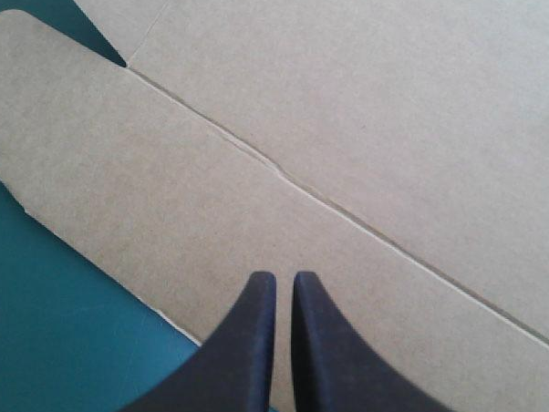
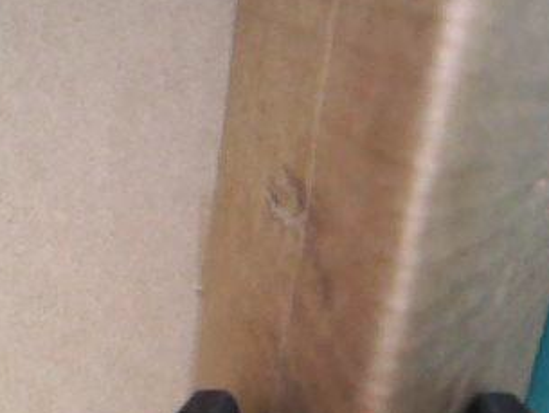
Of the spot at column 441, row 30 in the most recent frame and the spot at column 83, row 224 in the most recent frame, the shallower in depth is the spot at column 441, row 30 in the most recent frame.
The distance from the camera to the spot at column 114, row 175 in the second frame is 21cm.
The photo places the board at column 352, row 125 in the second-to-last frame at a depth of 27cm.
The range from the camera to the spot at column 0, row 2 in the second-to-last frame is 31cm.
